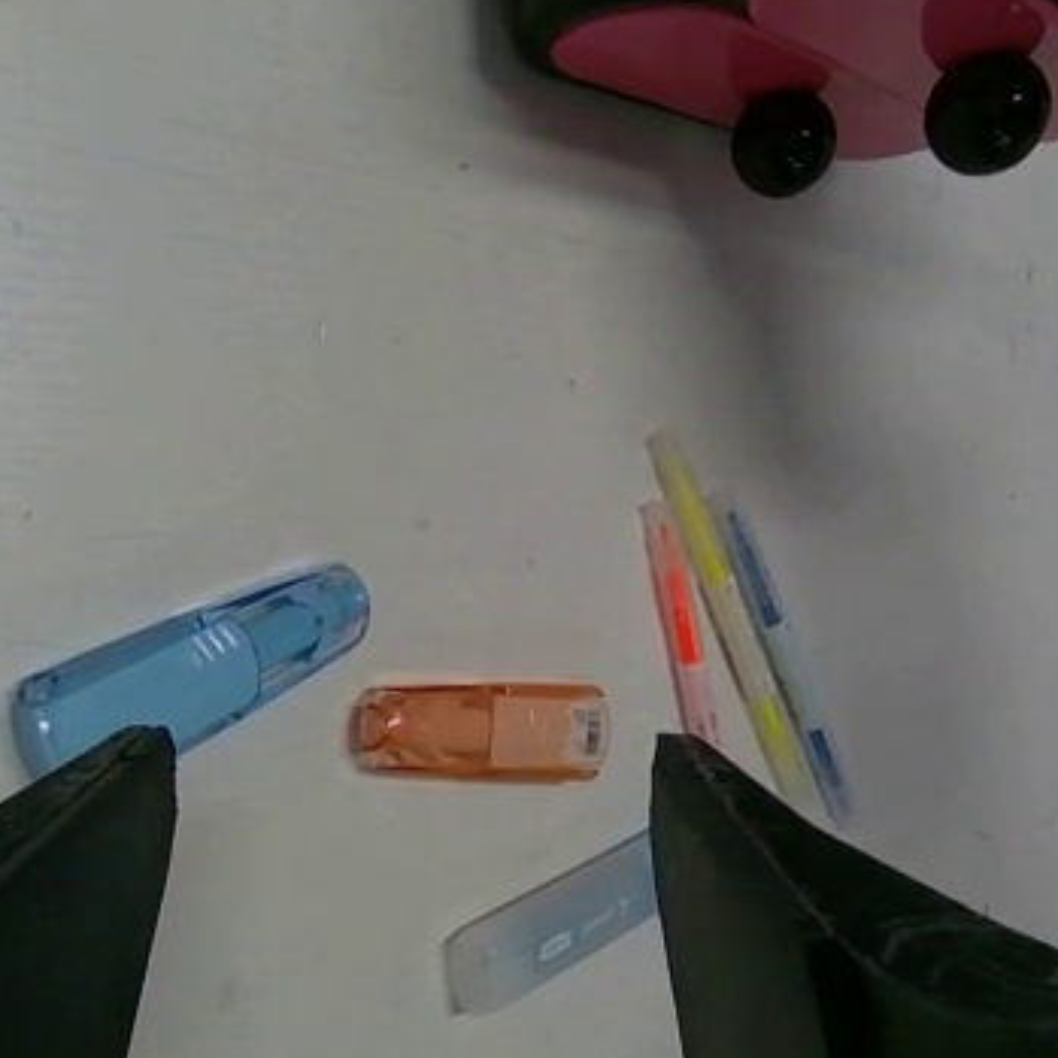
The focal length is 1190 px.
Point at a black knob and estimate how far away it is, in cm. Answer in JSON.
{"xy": [989, 113], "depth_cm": 30.0}
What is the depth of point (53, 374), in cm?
23.2
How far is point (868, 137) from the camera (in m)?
0.38
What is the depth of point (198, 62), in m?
0.25
